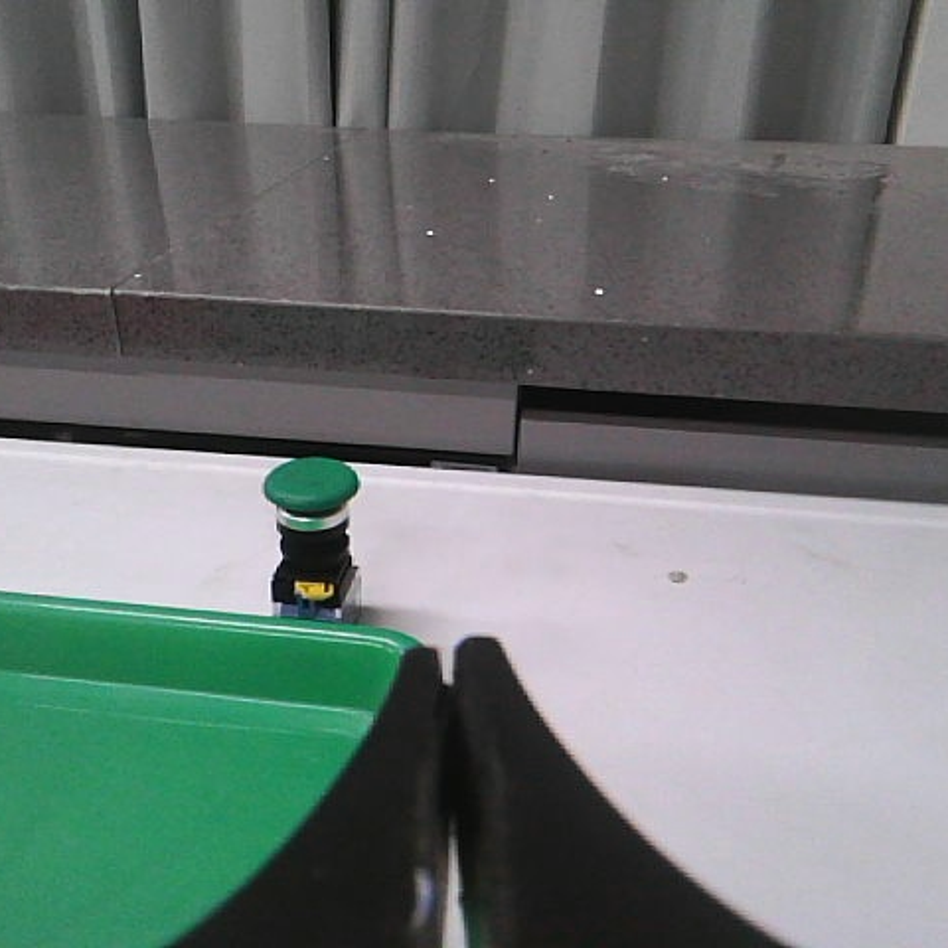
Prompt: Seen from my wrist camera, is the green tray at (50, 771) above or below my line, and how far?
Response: 6.3 in down.

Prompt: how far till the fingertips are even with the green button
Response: About 10.3 in.

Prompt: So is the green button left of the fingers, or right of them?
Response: Left.

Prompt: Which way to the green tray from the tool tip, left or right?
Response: Left.

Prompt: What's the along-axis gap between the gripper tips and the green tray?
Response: About 7.5 in.

